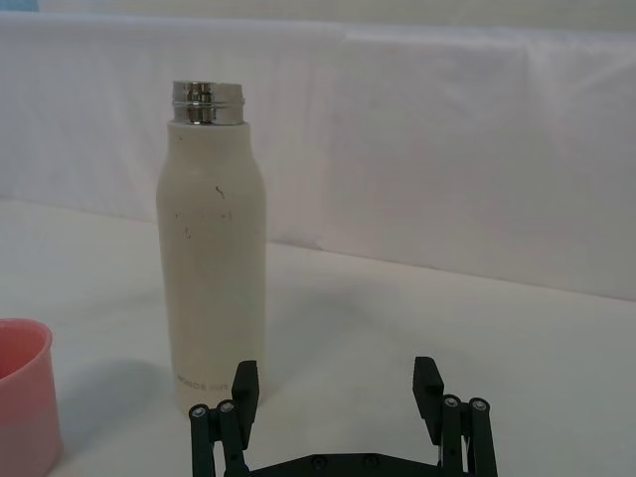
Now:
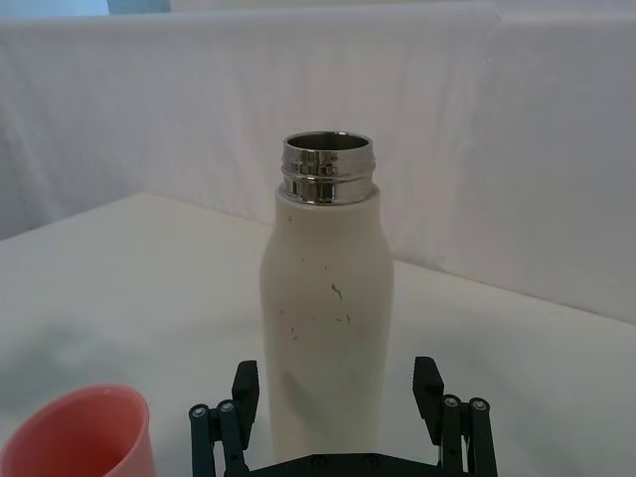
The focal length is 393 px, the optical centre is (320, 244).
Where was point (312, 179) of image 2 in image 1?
[197, 104]
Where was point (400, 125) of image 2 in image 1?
[274, 121]
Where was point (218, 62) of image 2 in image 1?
[97, 62]
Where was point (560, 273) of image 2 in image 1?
[409, 239]
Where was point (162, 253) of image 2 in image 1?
[38, 253]
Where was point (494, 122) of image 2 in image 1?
[348, 117]
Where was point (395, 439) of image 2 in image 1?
[282, 364]
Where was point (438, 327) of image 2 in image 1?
[316, 287]
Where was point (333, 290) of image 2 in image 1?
[217, 192]
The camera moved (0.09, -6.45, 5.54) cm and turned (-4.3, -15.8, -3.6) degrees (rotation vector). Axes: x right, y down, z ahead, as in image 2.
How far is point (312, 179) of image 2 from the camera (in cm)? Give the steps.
In image 1: (197, 104)
Lens distortion: small
Corrected for the turn = (197, 104) rotated by (4.3, 15.8, 3.6) degrees = (317, 73)
Parallax in y = 73 − 179 = -106 px
Pixels from centre = 73 − 244 = -171 px
Depth = (focal length × move down − pixels from centre × move ahead) / parallax = (393 × (-6.45) − (-171) × 5.54) / (-106) = (-2534.85 − (-947.34)) / (-106) = -1587.51 / (-106) = 15.0 cm
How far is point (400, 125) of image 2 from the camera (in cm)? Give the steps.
In image 1: (274, 121)
Lens distortion: small
Corrected for the turn = (274, 121) rotated by (4.3, 15.8, 3.6) degrees = (392, 87)
Parallax in y = 87 − 125 = -38 px
Pixels from centre = 87 − 244 = -157 px
Depth = (focal length × move down − pixels from centre × move ahead) / parallax = (393 × (-6.45) − (-157) × 5.54) / (-38) = (-2534.85 − (-869.78)) / (-38) = -1665.07 / (-38) = 43.8 cm
